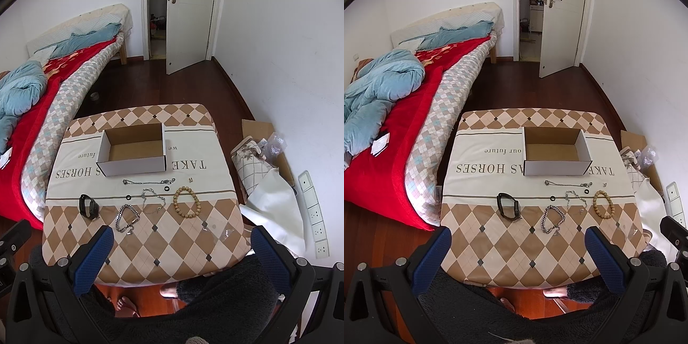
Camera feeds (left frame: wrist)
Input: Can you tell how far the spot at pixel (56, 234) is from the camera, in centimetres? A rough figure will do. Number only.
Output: 35
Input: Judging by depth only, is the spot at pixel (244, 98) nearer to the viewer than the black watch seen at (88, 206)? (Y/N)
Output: N
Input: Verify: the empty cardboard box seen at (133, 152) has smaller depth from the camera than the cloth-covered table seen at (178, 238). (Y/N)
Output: N
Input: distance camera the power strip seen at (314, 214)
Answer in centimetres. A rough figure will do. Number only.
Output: 54
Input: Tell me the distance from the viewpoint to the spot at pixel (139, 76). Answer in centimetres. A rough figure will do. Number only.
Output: 160
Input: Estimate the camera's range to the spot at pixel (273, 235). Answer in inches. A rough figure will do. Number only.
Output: 23
